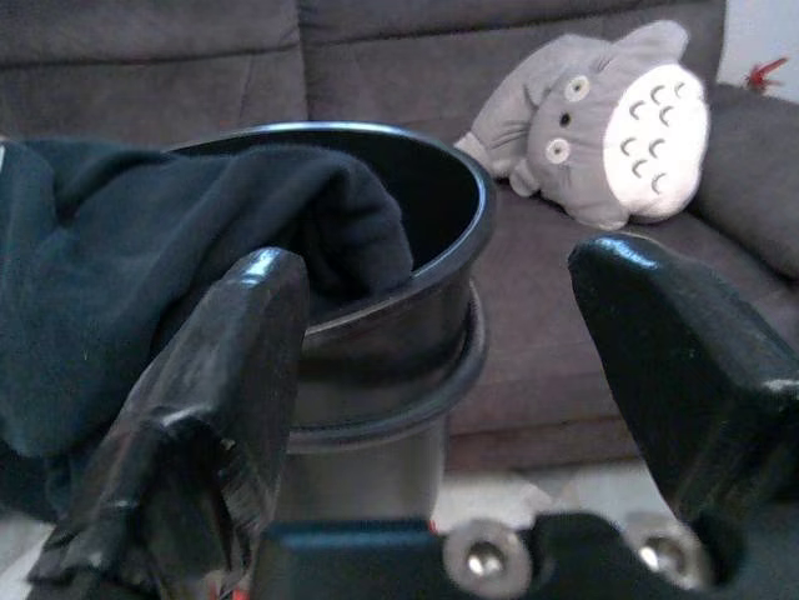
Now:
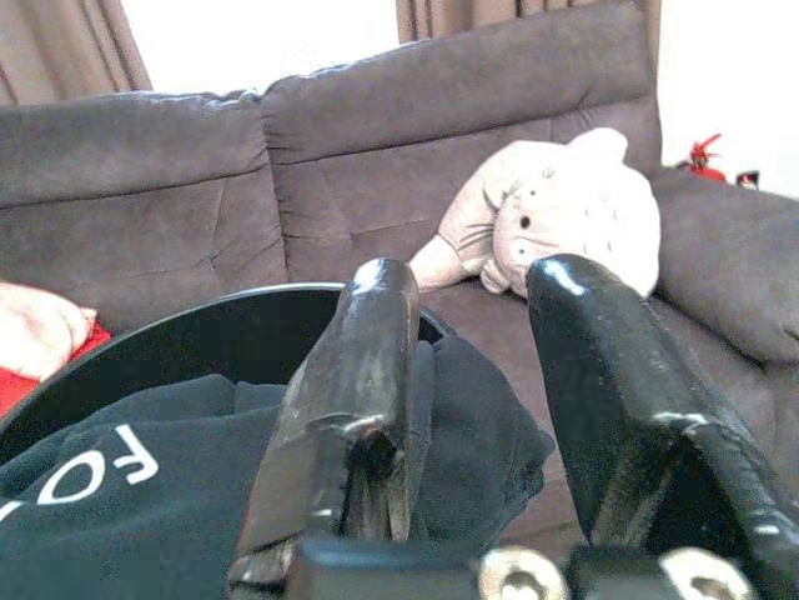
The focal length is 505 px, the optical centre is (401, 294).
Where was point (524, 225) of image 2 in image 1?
[564, 123]
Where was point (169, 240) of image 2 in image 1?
[192, 115]
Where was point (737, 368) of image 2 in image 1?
[764, 283]
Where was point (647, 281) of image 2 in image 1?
[684, 194]
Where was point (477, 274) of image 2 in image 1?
[506, 176]
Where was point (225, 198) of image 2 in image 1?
[252, 75]
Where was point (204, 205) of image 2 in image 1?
[230, 81]
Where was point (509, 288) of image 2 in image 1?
[539, 190]
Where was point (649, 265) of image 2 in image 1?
[690, 176]
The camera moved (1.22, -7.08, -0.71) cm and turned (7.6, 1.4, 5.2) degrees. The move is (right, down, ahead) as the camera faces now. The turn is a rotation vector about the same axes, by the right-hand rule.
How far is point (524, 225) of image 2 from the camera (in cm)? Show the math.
In image 1: (564, 123)
Lens distortion: small
With the camera's turn undone = (564, 123) rotated by (-7.6, -1.4, -5.2) degrees = (532, 183)
Disparity in y = 183 - 225 = -42 px
Pixels from centre = 183 - 294 = -111 px
Depth = (focal length * move down - pixels from centre * move ahead) / disparity = (505 * (-7.08) - (-111) * (-0.71)) / (-42) = (-3575.4 - 78.81) / (-42) = -3654.21 / (-42) = 87.0 cm
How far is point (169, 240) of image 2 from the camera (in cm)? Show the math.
In image 1: (192, 115)
Lens distortion: small
With the camera's turn undone = (192, 115) rotated by (-7.6, -1.4, -5.2) degrees = (173, 205)
Disparity in y = 205 - 240 = -35 px
Pixels from centre = 205 - 294 = -89 px
Depth = (focal length * move down - pixels from centre * move ahead) / disparity = (505 * (-7.08) - (-89) * (-0.71)) / (-35) = (-3575.4 - 63.19) / (-35) = -3638.59 / (-35) = 104.0 cm
